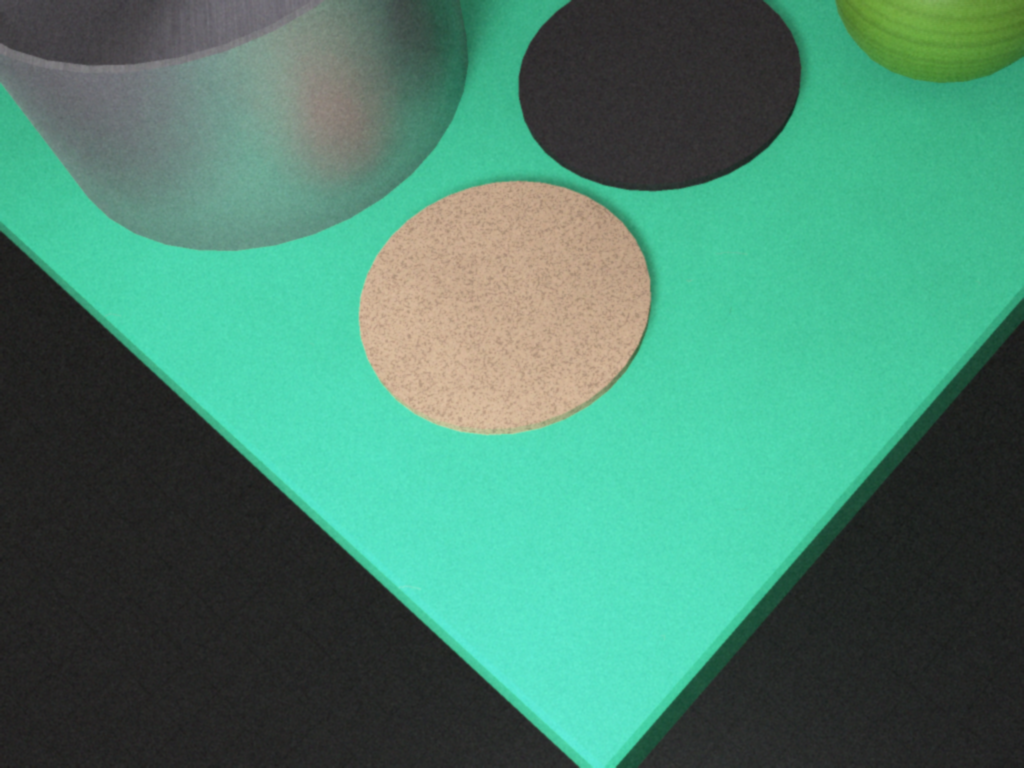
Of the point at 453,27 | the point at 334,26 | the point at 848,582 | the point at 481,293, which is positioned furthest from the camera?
the point at 848,582

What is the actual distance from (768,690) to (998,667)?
21.0 centimetres

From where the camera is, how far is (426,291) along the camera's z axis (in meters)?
0.423

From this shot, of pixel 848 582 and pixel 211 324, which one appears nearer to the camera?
pixel 211 324

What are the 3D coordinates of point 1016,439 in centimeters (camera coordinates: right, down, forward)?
(50.8, 5.6, 123.7)

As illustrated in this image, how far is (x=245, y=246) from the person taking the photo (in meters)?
0.446

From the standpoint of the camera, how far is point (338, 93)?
399 mm

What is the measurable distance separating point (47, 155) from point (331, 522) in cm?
20.7

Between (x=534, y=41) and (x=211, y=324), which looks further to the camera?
(x=534, y=41)

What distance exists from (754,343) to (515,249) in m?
0.089

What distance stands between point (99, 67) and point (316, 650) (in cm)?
93.8

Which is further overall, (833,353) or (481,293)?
(481,293)

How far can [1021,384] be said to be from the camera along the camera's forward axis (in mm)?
1266

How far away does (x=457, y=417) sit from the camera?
397mm

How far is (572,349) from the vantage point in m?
0.403

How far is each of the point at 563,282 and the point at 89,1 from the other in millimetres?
239

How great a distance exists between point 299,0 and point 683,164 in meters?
0.181

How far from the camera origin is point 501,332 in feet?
1.346

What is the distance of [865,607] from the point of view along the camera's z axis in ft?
3.856

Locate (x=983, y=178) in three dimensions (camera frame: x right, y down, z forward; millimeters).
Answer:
(161, -70, 419)

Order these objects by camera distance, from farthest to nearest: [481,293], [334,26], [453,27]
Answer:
[453,27] → [481,293] → [334,26]

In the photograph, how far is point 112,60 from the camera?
50.0 cm

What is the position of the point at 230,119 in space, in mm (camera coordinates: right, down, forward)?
(-89, -83, 388)
